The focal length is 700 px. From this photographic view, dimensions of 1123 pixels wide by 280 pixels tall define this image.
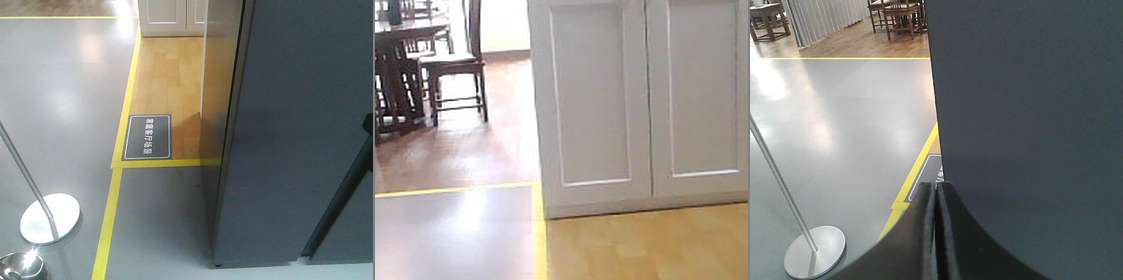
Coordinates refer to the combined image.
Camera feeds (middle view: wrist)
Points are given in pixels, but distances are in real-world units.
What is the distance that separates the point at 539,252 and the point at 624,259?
0.330 m

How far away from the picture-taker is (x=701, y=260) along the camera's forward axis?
2.447 m

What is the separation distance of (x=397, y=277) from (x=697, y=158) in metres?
1.283

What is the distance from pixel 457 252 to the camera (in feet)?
8.918

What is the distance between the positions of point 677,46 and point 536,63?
56.4 centimetres

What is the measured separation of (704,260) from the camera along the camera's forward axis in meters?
2.445

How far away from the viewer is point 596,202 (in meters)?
2.975

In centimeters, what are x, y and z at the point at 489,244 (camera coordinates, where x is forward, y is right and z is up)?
(274.5, -27.4, -40.9)

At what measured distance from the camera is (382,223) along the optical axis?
312.6cm

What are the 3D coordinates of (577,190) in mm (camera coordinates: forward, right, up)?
(2959, 69, -212)

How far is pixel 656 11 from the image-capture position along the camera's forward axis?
2777mm

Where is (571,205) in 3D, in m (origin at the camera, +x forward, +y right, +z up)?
(2.975, 0.046, -0.279)

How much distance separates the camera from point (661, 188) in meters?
2.965

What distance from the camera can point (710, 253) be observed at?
2.492 meters

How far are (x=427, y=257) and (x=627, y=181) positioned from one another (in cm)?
86.6

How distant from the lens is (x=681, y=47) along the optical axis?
9.264 ft

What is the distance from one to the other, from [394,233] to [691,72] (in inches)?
54.66
